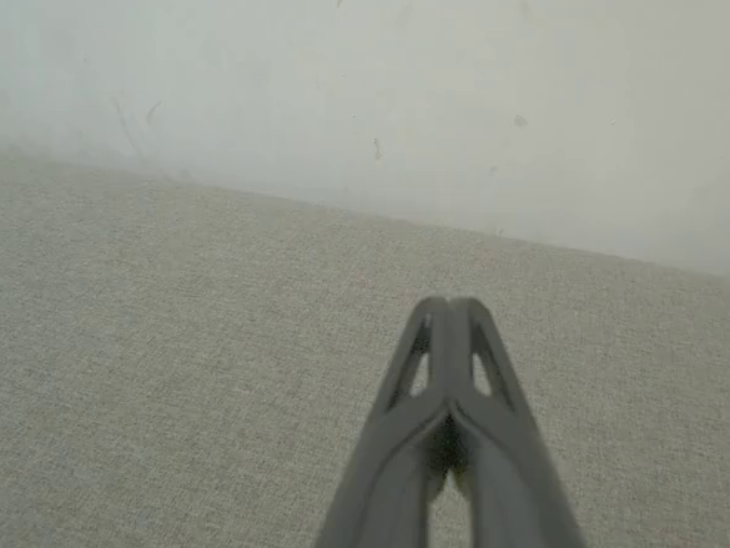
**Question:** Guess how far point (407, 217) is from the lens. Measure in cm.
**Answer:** It's roughly 58.9 centimeters from the lens.

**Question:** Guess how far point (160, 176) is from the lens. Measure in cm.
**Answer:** It's roughly 66.6 centimeters from the lens.

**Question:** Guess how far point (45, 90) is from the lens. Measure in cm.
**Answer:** It's roughly 64.9 centimeters from the lens.

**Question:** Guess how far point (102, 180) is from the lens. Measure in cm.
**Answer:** It's roughly 49.2 centimeters from the lens.

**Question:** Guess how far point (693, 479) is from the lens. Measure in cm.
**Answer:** It's roughly 25.4 centimeters from the lens.

